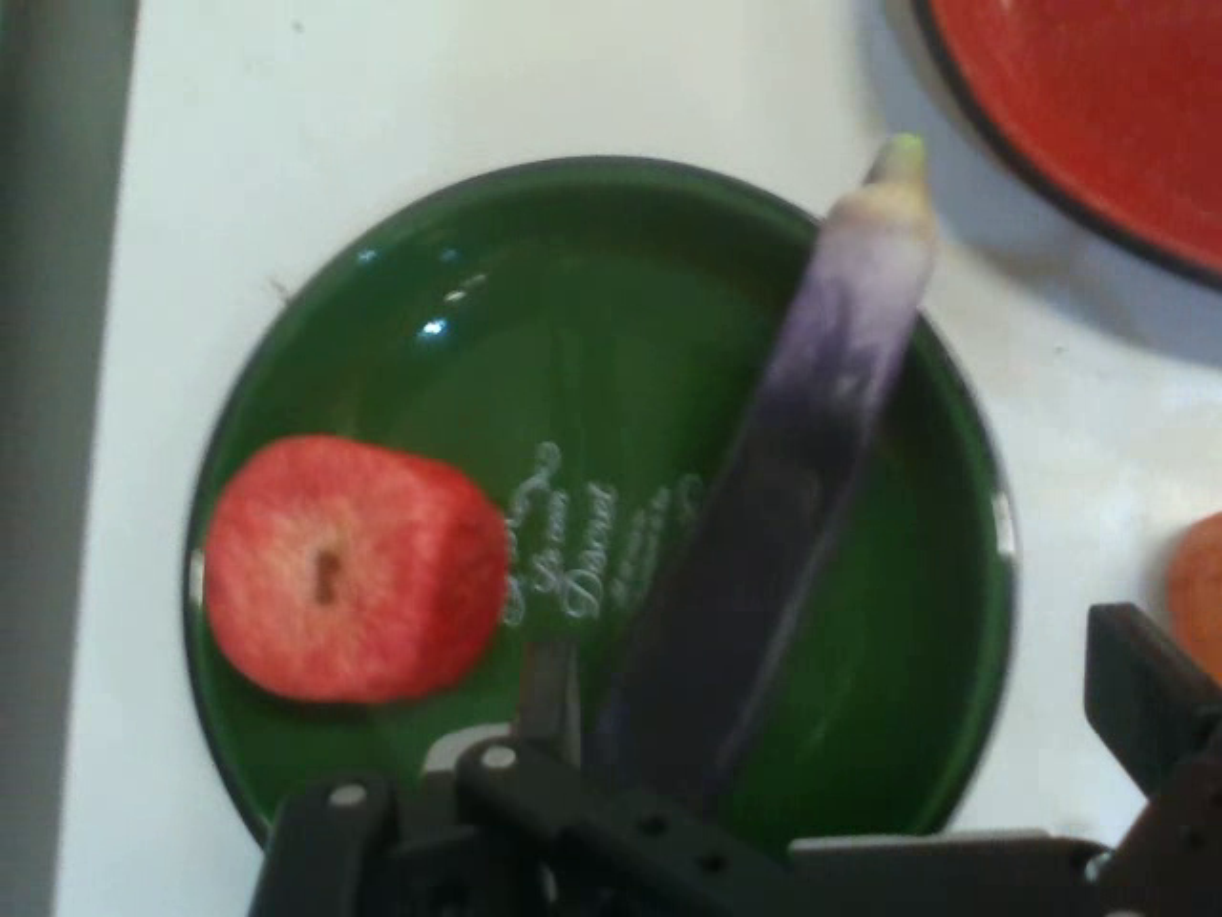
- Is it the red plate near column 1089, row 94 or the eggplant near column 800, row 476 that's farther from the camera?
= red plate
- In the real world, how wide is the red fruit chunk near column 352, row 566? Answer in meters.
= 0.077
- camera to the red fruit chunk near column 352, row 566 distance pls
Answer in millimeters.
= 276
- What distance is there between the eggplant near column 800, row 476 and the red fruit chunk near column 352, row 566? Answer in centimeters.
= 10.8
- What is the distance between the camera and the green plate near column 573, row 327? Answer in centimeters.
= 33.7
